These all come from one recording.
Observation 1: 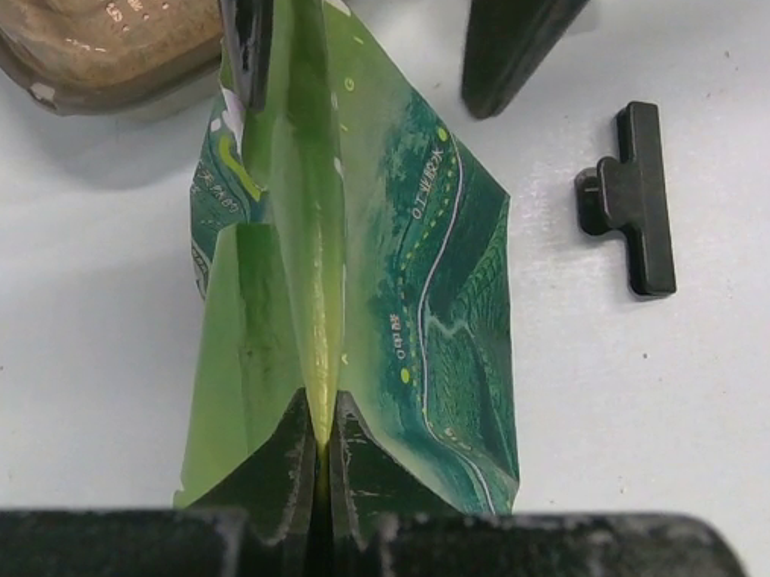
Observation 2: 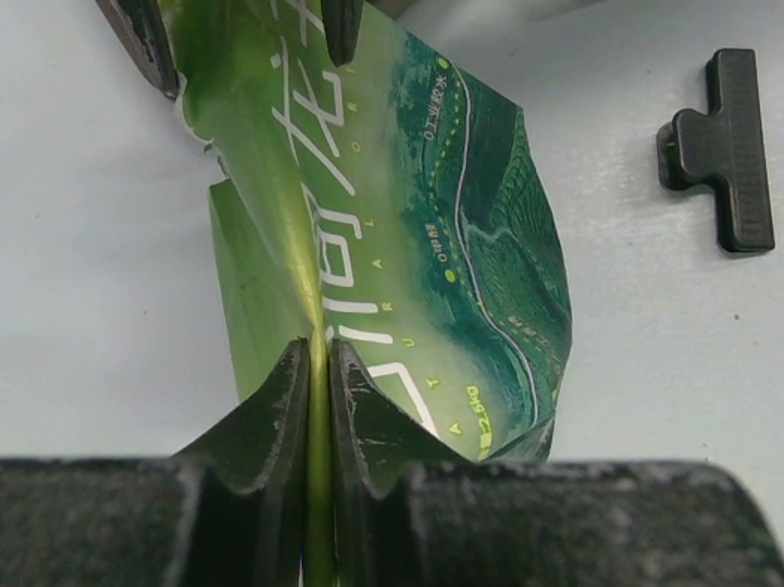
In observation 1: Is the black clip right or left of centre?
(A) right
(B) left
A
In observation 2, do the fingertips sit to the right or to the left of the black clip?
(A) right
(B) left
B
